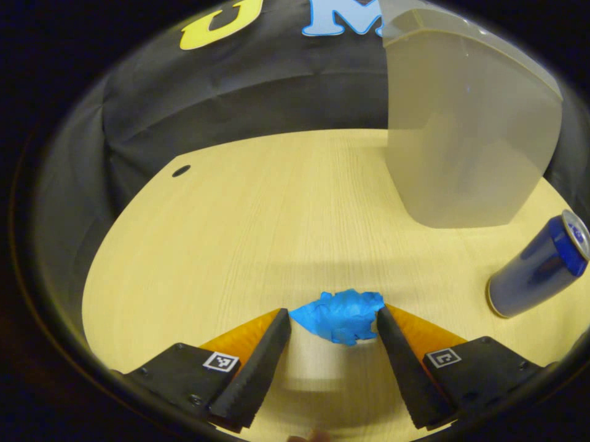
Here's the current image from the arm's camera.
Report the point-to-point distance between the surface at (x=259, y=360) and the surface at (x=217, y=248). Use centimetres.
18 cm
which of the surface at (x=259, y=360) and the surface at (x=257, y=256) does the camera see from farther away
the surface at (x=257, y=256)
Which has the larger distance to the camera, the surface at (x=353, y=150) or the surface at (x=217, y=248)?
the surface at (x=353, y=150)
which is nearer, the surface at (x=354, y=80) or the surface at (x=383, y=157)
the surface at (x=383, y=157)
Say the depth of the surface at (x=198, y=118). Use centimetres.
52 cm
